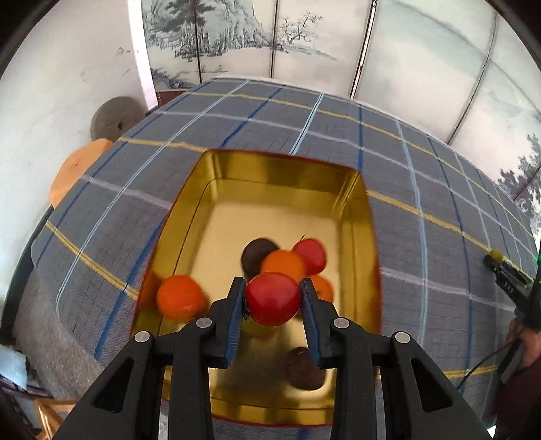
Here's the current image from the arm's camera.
> How wide should I open the fingers to get around the red fruit at x=273, y=293 in mm? Number only.
28
